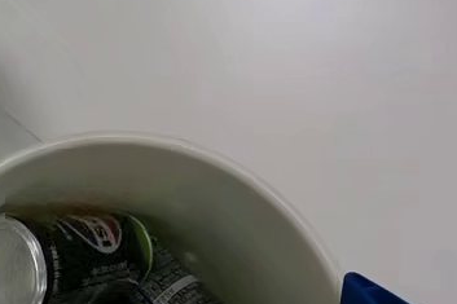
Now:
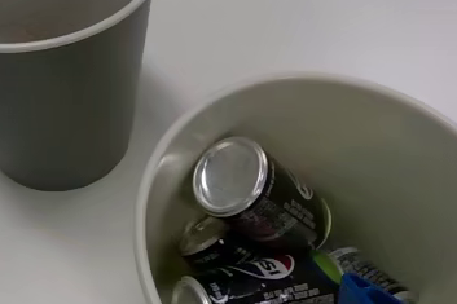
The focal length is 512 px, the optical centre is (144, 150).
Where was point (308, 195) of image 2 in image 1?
[115, 244]
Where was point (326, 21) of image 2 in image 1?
out of view
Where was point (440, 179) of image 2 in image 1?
[254, 231]
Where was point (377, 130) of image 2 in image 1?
[177, 177]
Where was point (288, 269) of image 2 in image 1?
out of view
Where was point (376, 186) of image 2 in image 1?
[193, 220]
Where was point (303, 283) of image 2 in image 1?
out of view
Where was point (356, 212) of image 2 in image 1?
[182, 235]
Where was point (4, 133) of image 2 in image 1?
out of view
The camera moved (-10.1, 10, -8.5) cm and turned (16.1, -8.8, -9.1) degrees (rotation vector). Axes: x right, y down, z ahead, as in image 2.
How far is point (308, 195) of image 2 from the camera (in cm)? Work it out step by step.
Match in image 1: (115, 244)
Lens distortion: small
Without the rotation = (115, 244) rotated by (-16.1, 8.8, 9.1) degrees = (167, 405)
Shift in y = 405 − 195 = 210 px
Pixels from centre = 405 − 150 = 255 px
Depth = (focal length × move down − pixels from centre × move ahead) / shift = (512 × 10 − 255 × (-8.5)) / 210 = (5120 − (-2167.5)) / 210 = 7287.5 / 210 = 34.7 cm
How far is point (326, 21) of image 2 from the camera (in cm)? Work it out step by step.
Match in image 1: out of view, so can't triangulate
Estimated depth ≈ 67.6 cm
